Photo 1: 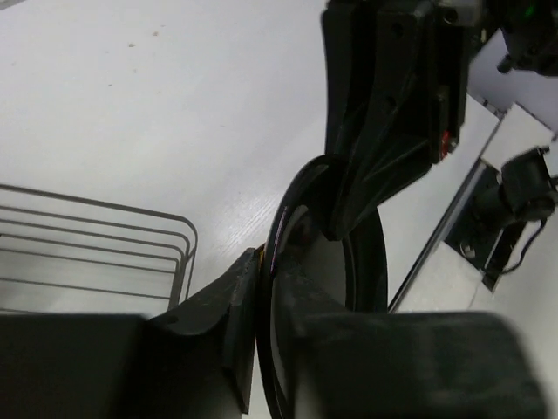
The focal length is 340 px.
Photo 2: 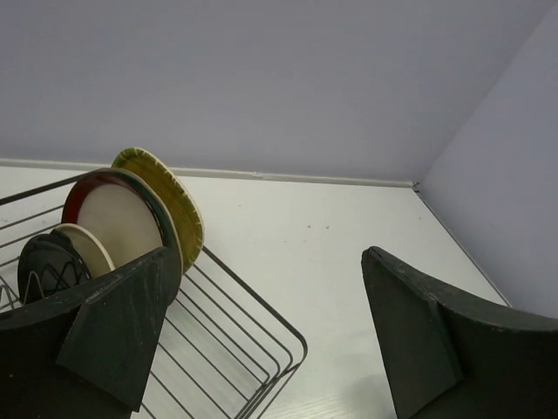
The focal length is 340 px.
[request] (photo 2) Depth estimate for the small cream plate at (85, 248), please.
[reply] The small cream plate at (85, 248) sits about 39.2 cm away.
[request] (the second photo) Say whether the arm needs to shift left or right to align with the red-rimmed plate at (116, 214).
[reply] The red-rimmed plate at (116, 214)? left.
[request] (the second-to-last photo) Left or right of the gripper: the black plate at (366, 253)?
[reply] Confirmed: right.
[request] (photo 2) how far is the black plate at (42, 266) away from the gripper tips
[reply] About 36.5 cm.
